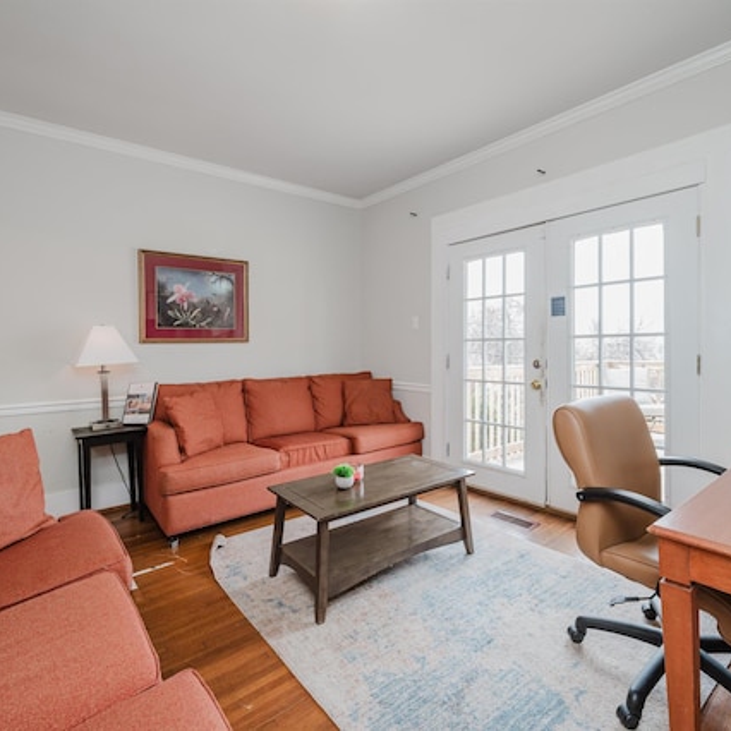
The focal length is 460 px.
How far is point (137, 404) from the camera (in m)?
3.375
